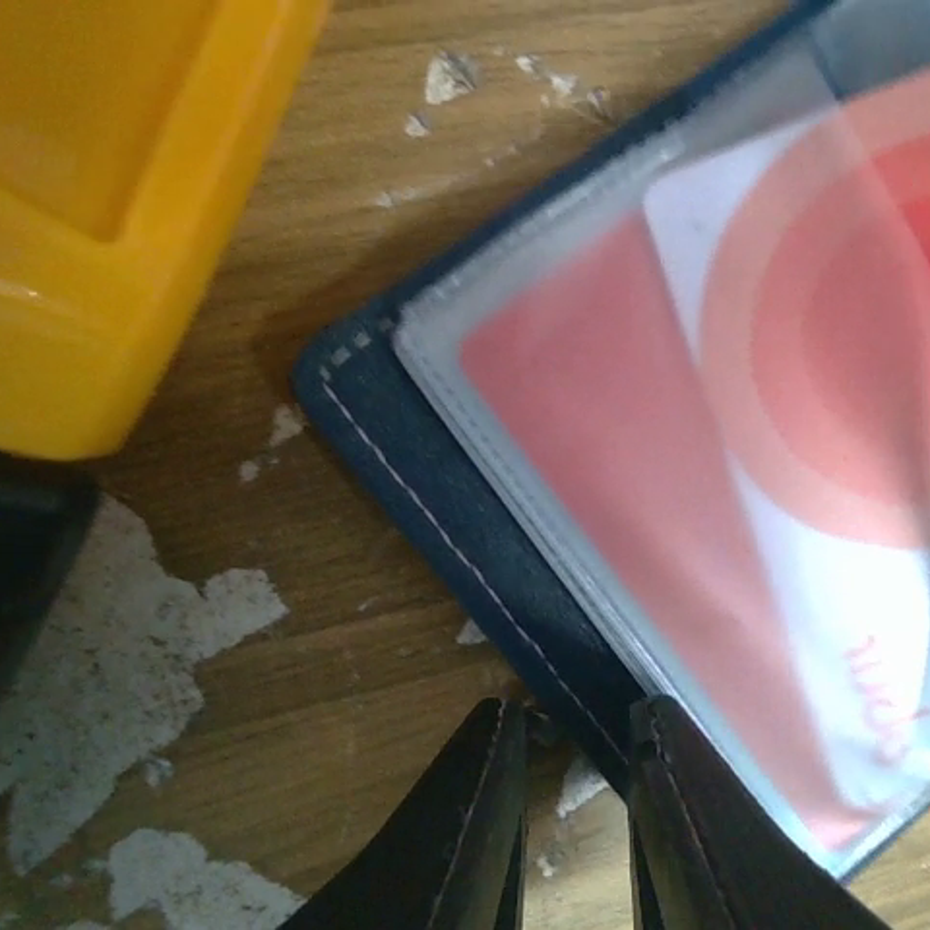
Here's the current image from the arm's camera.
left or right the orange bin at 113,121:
left
